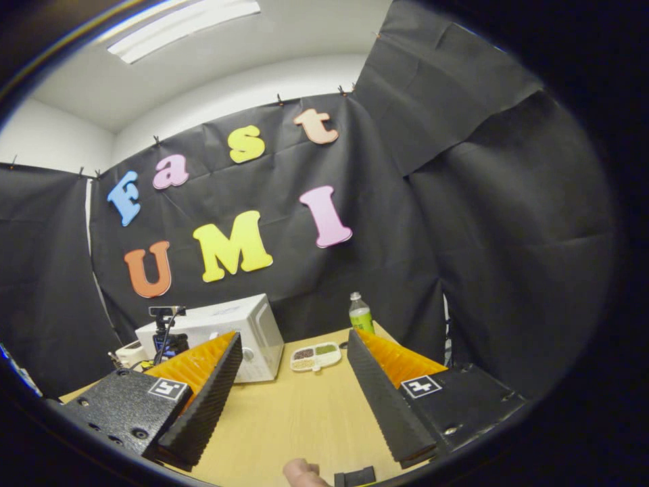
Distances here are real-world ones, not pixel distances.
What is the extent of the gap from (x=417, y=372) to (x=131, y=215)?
131.8 cm

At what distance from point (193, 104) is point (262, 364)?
1.903 m

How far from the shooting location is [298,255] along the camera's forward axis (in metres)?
0.884

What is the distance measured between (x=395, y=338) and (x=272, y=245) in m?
0.735

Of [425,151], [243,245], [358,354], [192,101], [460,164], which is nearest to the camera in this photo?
[358,354]

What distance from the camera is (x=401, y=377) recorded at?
89 mm

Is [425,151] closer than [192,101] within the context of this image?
Yes

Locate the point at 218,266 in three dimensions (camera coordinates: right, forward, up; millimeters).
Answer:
(-463, 866, -114)

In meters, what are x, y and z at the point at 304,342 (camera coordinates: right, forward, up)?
(-0.063, 0.746, -0.429)

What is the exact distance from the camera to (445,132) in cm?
54.8

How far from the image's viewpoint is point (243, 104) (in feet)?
3.410

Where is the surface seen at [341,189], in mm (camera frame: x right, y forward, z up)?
(77, 910, 262)

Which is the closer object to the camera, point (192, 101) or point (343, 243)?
point (343, 243)

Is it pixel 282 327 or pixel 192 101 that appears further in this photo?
pixel 192 101

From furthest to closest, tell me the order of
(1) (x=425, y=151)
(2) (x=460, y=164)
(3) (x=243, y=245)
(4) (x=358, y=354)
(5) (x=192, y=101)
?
(5) (x=192, y=101), (3) (x=243, y=245), (1) (x=425, y=151), (2) (x=460, y=164), (4) (x=358, y=354)

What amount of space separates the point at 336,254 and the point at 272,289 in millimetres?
310

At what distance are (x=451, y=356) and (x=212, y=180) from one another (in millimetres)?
1640

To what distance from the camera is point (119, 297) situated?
0.703 metres

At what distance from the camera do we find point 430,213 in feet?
2.674

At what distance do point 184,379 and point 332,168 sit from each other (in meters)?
0.980

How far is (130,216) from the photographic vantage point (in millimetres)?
802

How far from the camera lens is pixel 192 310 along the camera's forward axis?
0.685 metres

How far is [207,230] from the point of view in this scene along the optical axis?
876 mm
